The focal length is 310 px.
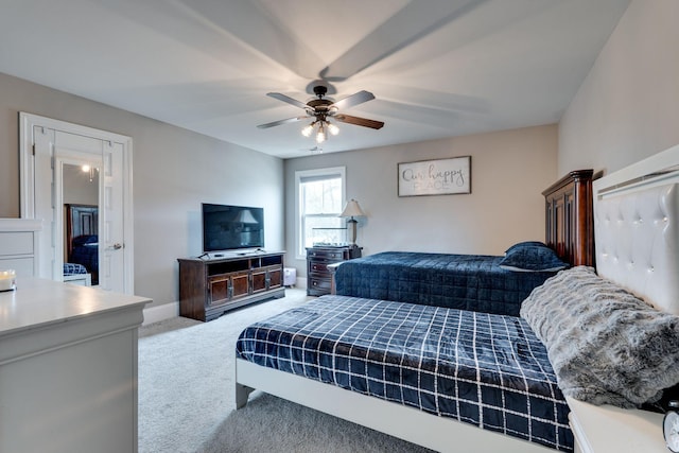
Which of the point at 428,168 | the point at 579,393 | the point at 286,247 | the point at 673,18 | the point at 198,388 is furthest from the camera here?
the point at 286,247

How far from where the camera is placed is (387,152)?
495 cm

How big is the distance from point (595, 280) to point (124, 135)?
4393 millimetres

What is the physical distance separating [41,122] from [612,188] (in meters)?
4.53

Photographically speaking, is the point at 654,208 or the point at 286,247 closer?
the point at 654,208

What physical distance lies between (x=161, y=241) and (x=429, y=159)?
12.6 feet

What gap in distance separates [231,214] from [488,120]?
3641 millimetres

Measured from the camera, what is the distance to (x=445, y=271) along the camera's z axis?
9.35ft

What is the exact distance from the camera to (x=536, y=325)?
1.79m

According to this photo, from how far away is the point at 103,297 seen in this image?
3.80ft

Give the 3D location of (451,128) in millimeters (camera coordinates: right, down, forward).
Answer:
(1484, -1294, 4051)

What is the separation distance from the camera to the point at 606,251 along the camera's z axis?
1781mm

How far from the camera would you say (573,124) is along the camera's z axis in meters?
3.08

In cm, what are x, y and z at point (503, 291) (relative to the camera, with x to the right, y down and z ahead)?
(139, 55, 259)

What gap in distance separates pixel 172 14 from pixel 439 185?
373 centimetres

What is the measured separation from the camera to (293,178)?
5.78 m

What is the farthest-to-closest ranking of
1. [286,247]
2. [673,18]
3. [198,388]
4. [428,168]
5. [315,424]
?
[286,247]
[428,168]
[198,388]
[315,424]
[673,18]

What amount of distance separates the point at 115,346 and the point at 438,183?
427cm

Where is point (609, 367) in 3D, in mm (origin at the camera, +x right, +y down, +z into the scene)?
(917, 479, 1038)

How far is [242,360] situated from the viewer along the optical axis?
6.55 ft

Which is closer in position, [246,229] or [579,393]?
[579,393]

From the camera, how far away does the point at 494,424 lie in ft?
4.39
